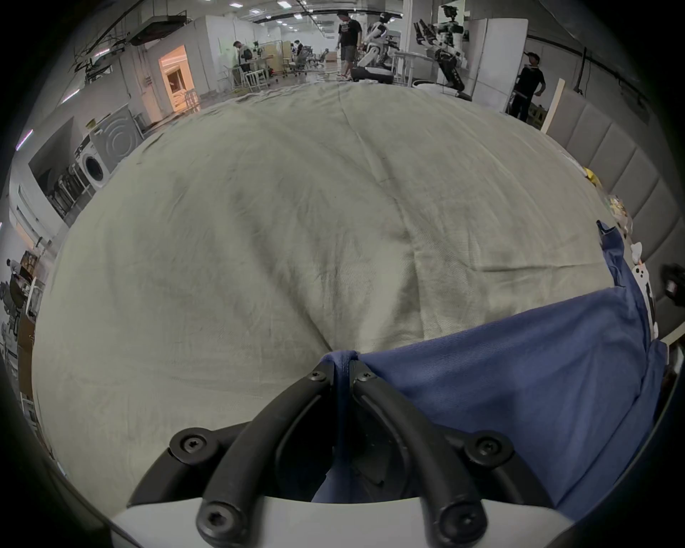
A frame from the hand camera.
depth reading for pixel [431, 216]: 13.5 cm
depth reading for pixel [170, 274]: 11.2 cm
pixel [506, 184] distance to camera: 17.1 cm
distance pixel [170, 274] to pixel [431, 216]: 19.5 cm
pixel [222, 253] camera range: 12.1 cm
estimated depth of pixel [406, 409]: 6.2 cm
